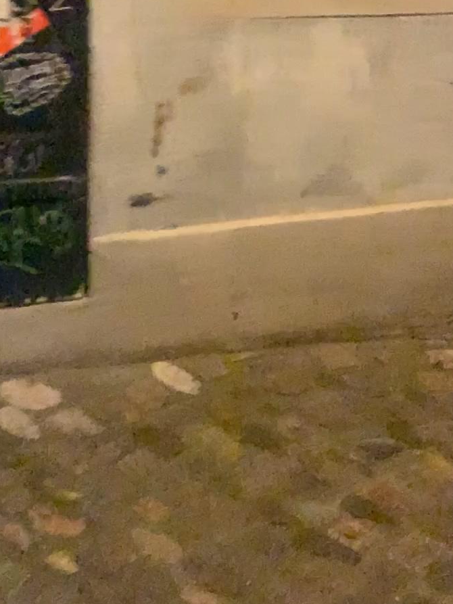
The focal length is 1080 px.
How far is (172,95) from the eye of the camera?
2167mm

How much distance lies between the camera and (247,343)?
8.06 feet

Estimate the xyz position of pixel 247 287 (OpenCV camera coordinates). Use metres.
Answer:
(0.05, -0.03, 2.41)

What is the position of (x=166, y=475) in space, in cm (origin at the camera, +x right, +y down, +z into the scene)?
(-11, 32, 204)

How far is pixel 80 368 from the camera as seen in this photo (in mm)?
2301

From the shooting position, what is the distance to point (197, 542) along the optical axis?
189 cm

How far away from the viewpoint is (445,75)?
2395 mm

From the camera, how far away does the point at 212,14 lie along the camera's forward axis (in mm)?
2129

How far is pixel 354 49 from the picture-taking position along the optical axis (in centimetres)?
228

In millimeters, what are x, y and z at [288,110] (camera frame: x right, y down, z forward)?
(131, -405, 2280)

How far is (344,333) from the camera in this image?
2551 millimetres

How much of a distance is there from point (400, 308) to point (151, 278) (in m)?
0.64

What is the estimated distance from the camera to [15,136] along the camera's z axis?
208 cm
